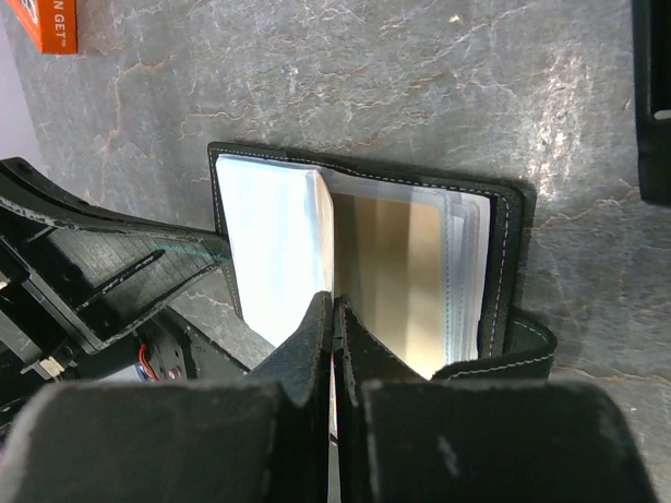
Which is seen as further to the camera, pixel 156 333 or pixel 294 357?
pixel 156 333

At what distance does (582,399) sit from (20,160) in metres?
0.270

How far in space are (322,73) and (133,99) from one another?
0.181 metres

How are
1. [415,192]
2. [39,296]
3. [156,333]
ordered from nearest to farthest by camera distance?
[415,192] < [39,296] < [156,333]

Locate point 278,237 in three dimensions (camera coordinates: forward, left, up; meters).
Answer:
(0.192, 0.025, 0.006)

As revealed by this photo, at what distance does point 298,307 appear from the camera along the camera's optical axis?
0.646 ft

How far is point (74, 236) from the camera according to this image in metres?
0.208

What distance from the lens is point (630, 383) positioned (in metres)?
0.116

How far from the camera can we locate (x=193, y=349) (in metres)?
0.336

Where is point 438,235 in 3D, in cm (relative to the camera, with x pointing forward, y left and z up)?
(13.8, -3.3, 0.5)

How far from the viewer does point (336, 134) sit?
0.542 feet

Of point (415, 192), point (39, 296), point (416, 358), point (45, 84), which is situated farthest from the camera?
point (45, 84)

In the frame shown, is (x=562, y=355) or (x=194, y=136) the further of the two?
(x=194, y=136)

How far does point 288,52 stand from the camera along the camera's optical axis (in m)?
0.170

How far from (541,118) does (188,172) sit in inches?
8.12

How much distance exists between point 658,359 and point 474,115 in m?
0.082

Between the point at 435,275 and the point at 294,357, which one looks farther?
the point at 435,275

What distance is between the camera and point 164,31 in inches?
9.11

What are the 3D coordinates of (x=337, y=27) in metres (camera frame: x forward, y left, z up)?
(0.150, -0.001, 0.079)

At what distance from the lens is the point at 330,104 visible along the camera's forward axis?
0.163 meters

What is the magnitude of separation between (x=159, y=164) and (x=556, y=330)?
9.97 inches

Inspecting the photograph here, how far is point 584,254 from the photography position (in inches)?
4.51
